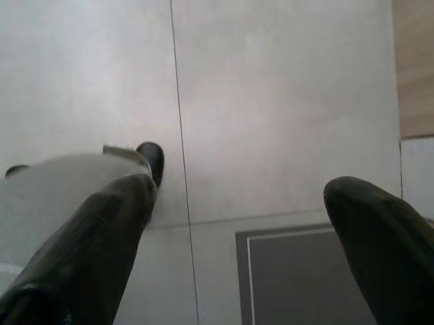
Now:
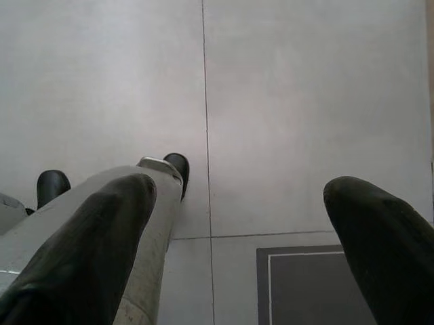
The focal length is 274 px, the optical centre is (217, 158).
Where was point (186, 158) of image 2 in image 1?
[160, 147]
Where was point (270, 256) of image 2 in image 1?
[248, 239]
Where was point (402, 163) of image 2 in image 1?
[372, 142]
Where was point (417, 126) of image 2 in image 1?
[384, 106]
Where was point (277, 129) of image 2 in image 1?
[250, 114]
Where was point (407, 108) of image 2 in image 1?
[375, 88]
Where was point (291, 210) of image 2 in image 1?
[268, 193]
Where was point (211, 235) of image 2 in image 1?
[189, 223]
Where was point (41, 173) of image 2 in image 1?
[9, 168]
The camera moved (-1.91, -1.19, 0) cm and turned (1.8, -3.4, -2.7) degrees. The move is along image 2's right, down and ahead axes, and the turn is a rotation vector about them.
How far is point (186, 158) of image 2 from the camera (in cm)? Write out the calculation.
Match in image 1: (160, 147)
Lens distortion: small
With the camera's turn undone = (160, 147) rotated by (-1.8, 3.4, 2.7) degrees = (177, 153)
Disparity in x = 177 - 186 = -9 px, too small to triangulate
Estimated depth: about 62.6 cm
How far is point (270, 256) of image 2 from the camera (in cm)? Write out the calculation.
Match in image 1: (248, 239)
Lens distortion: small
With the camera's turn undone = (248, 239) rotated by (-1.8, 3.4, 2.7) degrees = (261, 251)
Disparity in x = 261 - 270 = -9 px, too small to triangulate
Estimated depth: about 62.8 cm
